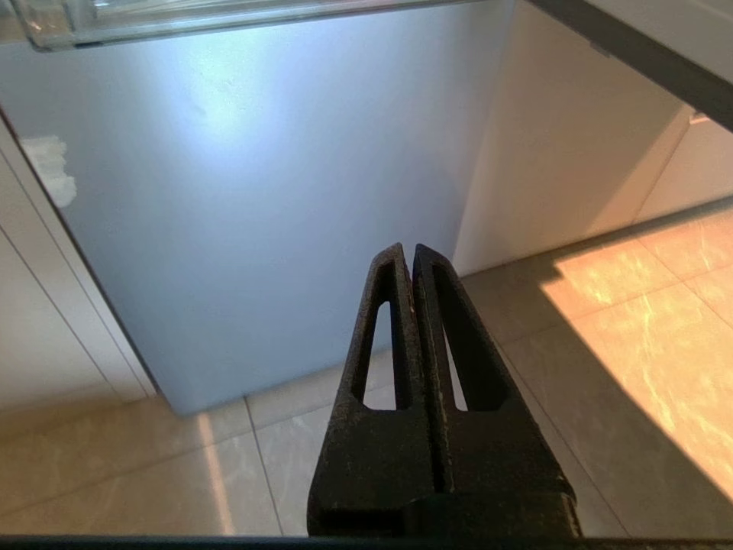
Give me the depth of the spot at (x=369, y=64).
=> 62.4 centimetres.
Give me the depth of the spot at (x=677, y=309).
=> 126.0 centimetres.
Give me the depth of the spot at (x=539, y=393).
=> 110.1 centimetres.
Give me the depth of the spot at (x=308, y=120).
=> 64.7 centimetres.
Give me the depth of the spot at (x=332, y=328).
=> 99.9 centimetres.
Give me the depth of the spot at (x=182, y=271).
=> 74.6 centimetres.
